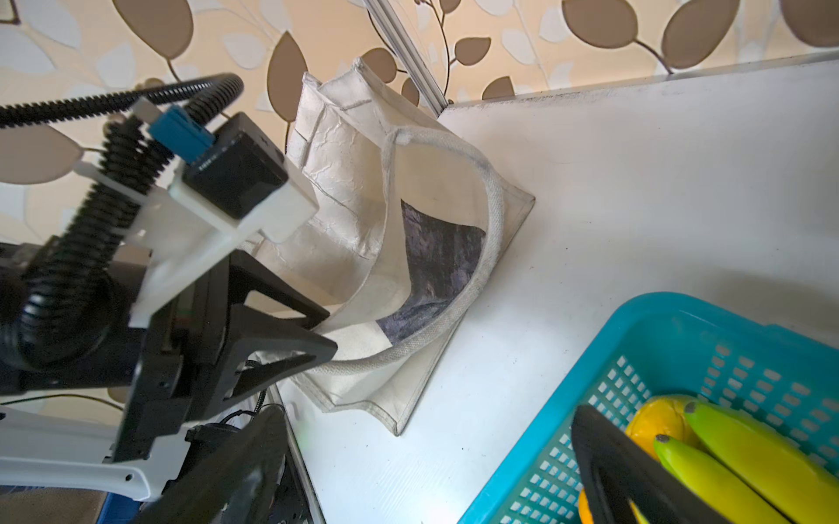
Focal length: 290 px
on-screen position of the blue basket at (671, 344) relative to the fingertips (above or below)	above
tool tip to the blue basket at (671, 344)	19.3 cm
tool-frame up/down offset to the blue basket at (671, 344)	down by 5.2 cm
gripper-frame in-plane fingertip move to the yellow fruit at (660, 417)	right by 16.4 cm and down by 10.2 cm
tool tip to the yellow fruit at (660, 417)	20.6 cm
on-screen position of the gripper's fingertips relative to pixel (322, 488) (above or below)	above
